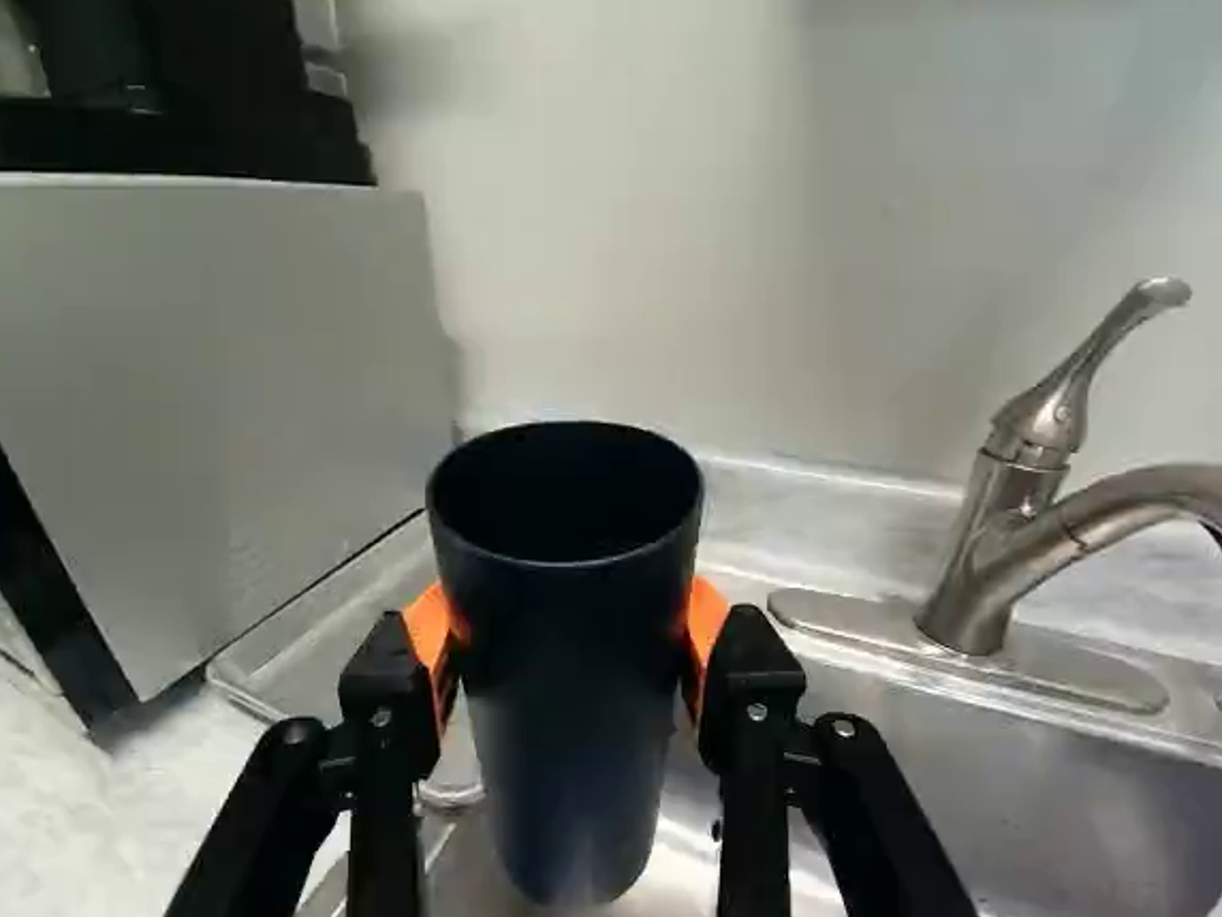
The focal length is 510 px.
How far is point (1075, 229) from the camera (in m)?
0.327
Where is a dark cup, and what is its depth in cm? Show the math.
Location: (567, 522)
Endpoints: (565, 424), (565, 900)
Size in the image = 900 - 424 = 476 px
True size ~ 16.4 cm
Distance = focal length * true size / size in the image = 510 * 16.4 / 476 = 17.6 cm
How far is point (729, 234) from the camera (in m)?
0.413
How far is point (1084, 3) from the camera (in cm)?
28.0
